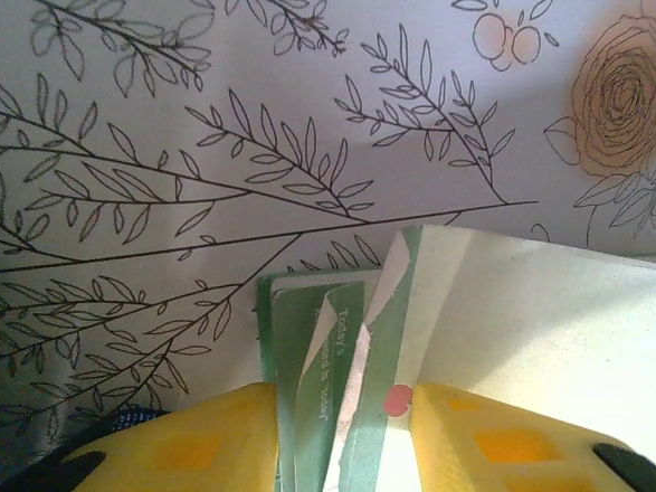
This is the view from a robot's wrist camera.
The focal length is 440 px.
Tell me which of the point at x=583, y=140 and the point at x=102, y=88 sits nearer to the lens. Tell me briefly.

Should be the point at x=102, y=88.

Is the point at x=174, y=245 less than 0.2 m away from where the picture was taken?

yes

Tell me the distance from the viewpoint to the point at x=339, y=478. Give it in meters. Tell me briefly.

Depth: 0.103 m.

What's the range from the camera to the point at x=314, y=255 in meters? Tell me briefly.

Estimated at 0.095 m.

Compute the norm of the vector from the point at x=31, y=320 to the point at x=314, y=255. Give it in meters. Answer in a sentence.

The distance is about 0.054 m.

Give me the depth of the point at x=31, y=320. Give it in meters. Tell me briefly.

Roughly 0.079 m.

What's the depth of the point at x=72, y=337 in this frame in meters? Answer in a sentence.

It's 0.083 m away.

